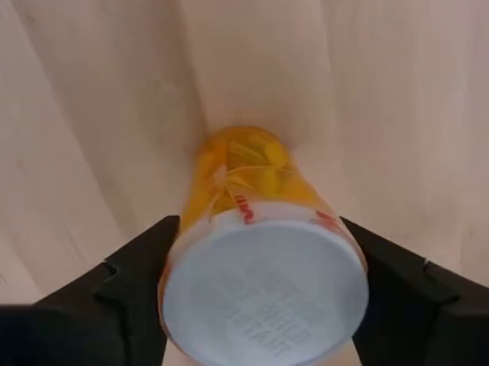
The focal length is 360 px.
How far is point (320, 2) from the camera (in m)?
0.111
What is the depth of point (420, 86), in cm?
12.4
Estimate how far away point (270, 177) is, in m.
0.087
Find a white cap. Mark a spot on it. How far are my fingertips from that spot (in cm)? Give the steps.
Where the fingertips would meet: at (259, 229), depth ≈ 10.9 cm
White cap: at (258, 288), depth ≈ 7.3 cm
Ahead = object depth - fingertip depth = 7.3 - 10.9 = -3.6 cm
Right of the fingertips ≈ -0.3 cm
Down from the fingertips ≈ 0.6 cm
Total distance = √(ahead² + right² + down²) = √((-3.6)² + (-0.3)² + 0.6²) = 3.7 cm
